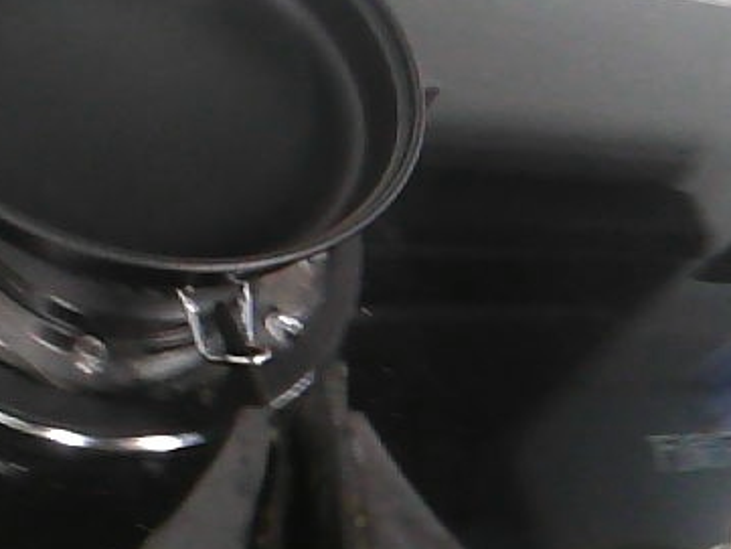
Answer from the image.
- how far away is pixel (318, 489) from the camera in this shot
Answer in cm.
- Its depth is about 9.9 cm.
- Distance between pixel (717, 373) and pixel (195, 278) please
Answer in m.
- Around 0.259 m.
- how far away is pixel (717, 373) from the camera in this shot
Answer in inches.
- It's roughly 16.6 in from the lens.
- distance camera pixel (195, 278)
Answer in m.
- Around 0.249 m.
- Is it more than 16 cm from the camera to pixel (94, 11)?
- yes
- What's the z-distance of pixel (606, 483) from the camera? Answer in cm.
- It's 37.0 cm away.
